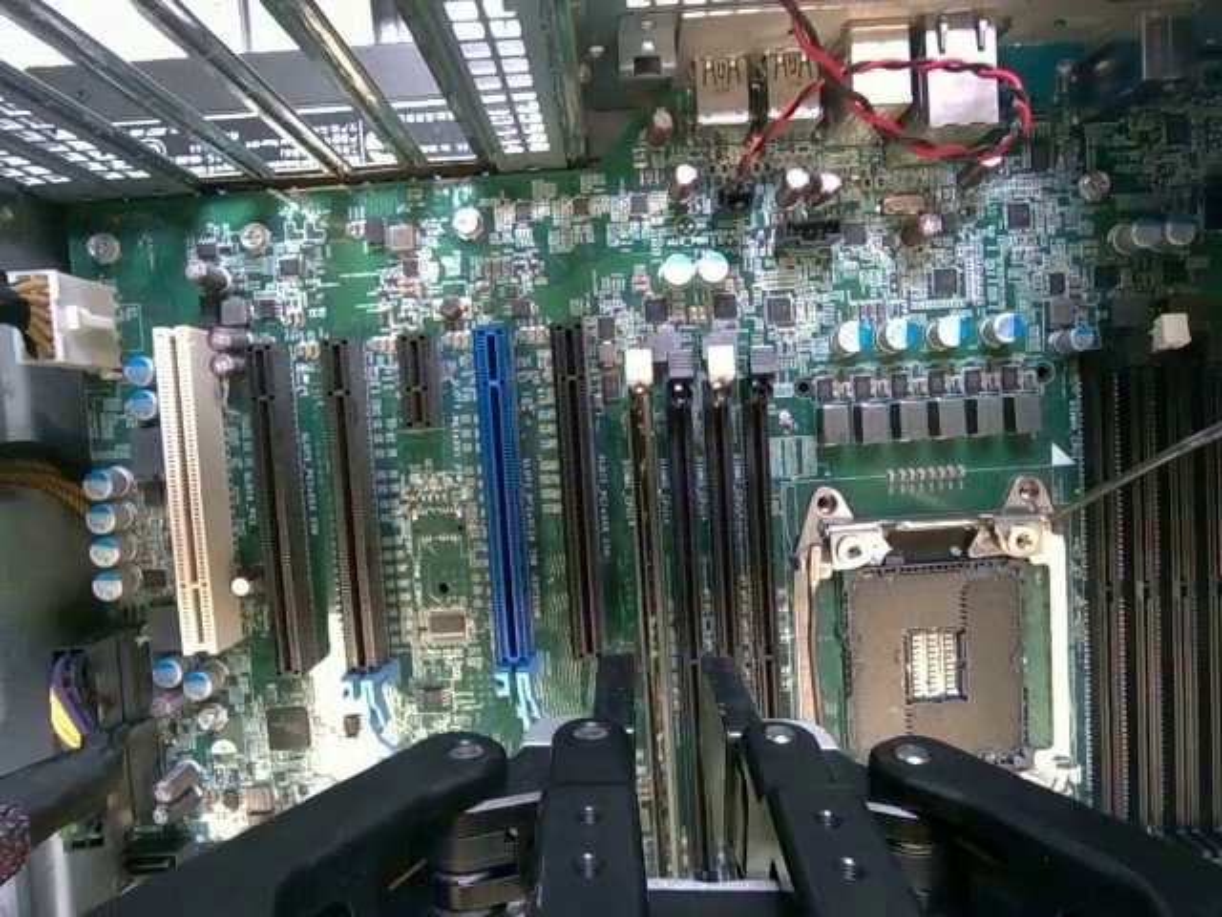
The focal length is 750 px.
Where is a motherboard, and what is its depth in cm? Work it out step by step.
Pixel: (472, 438)
Edges: (124, 555), (1083, 434)
Size in the image = sqrt((1083 - 124)**2 + (555 - 434)**2) = 967 px
Actual size ~ 27.0 cm
Distance from the camera = focal length * actual size / size in the image = 750 * 27.0 / 967 = 20.9 cm
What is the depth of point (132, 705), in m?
0.202
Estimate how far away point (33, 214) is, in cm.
19.9
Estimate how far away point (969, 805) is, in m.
0.092
